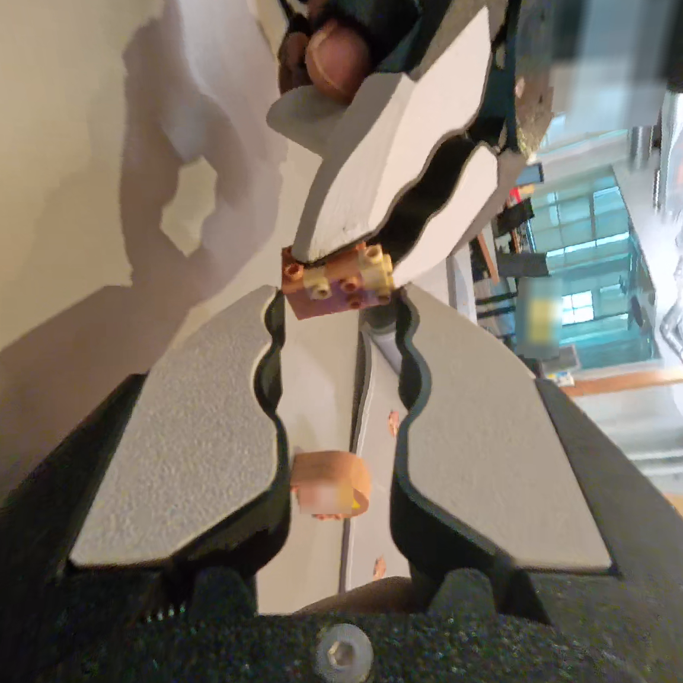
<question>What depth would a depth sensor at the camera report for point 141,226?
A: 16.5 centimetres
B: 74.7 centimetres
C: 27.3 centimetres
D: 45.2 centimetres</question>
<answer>A</answer>
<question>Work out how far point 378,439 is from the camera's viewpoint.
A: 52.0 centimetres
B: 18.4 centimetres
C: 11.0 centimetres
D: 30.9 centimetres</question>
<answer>D</answer>
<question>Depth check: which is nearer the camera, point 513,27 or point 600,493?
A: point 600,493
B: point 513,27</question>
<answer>A</answer>
